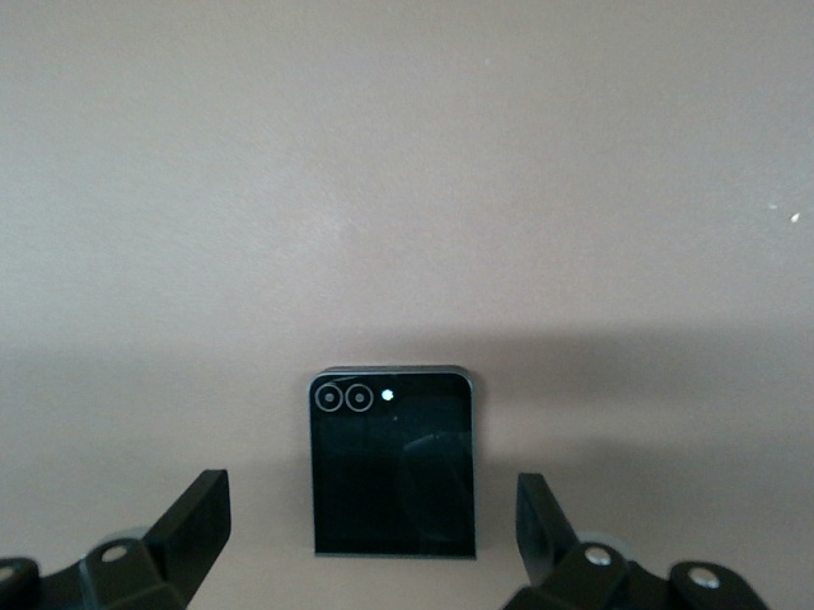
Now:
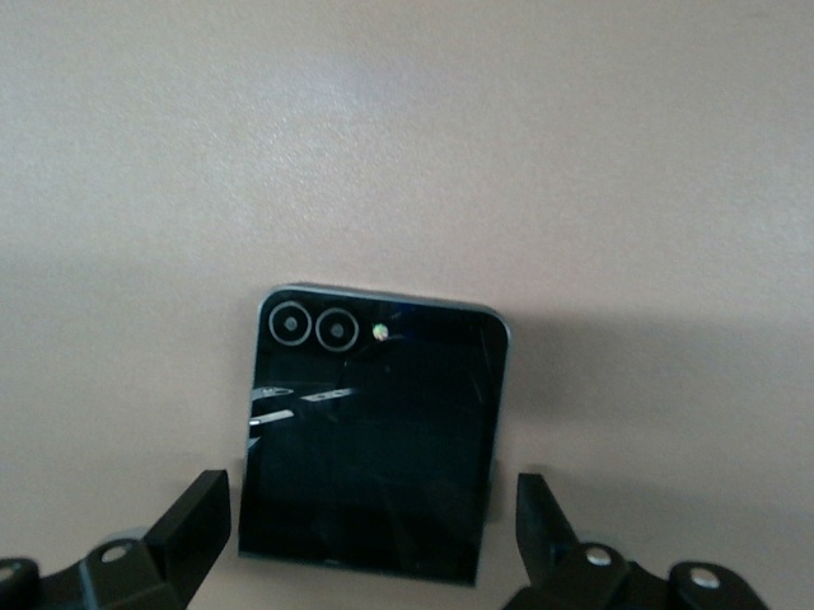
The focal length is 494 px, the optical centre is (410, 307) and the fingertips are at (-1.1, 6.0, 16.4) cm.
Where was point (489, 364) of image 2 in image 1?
[461, 407]
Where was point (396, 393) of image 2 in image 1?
[406, 431]
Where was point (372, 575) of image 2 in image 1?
[406, 556]
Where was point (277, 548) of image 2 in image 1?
[340, 544]
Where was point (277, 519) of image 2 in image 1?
[338, 525]
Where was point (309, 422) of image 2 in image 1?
[350, 460]
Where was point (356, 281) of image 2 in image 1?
[370, 360]
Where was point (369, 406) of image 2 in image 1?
[387, 444]
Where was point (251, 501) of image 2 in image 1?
[320, 518]
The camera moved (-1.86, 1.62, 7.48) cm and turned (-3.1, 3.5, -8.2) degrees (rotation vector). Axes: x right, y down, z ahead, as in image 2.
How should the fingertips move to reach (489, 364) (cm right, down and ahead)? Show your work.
In image 1: (461, 407)
Lens distortion: small
Corrected for the turn = (461, 407) rotated by (3.1, -3.5, 8.2) degrees = (418, 383)
Shift in x = 418 - 489 = -71 px
Pixels from centre = 418 - 410 = 8 px
Depth = (focal length * move right - pixels from centre * move ahead) / shift = (494 * (-1.86) - 8 * 7.48) / (-71) = (-918.84 - 59.84) / (-71) = -978.68 / (-71) = 13.8 cm
Right of the camera = (x - centre x) * depth / focal length = (489 - 410) * 13.8 / 494 = 2.2 cm
Down from the camera = (y - centre y) * depth / focal length = (364 - 307) * 13.8 / 494 = 1.6 cm
Offset = (right, down, depth) - fingertips = (2.2, 1.6, 13.8) - (-1.1, 6.0, 16.4) = (3.3, -4.4, -2.6) cm
Between the fingers? no
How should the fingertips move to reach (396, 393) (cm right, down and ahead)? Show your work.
In image 1: (406, 431)
Lens distortion: small
Corrected for the turn = (406, 431) rotated by (3.1, -3.5, 8.2) degrees = (360, 399)
Shift in x = 360 - 396 = -36 px
Pixels from centre = 360 - 410 = -50 px
Depth = (focal length * move right - pixels from centre * move ahead) / shift = (494 * (-1.86) - (-50) * 7.48) / (-36) = (-918.84 - (-374)) / (-36) = -544.84 / (-36) = 15.1 cm
Right of the camera = (x - centre x) * depth / focal length = (396 - 410) * 15.1 / 494 = -0.4 cm
Down from the camera = (y - centre y) * depth / focal length = (393 - 307) * 15.1 / 494 = 2.6 cm
Offset = (right, down, depth) - fingertips = (-0.4, 2.6, 15.1) - (-1.1, 6.0, 16.4) = (0.7, -3.4, -1.3) cm
Between the fingers? no
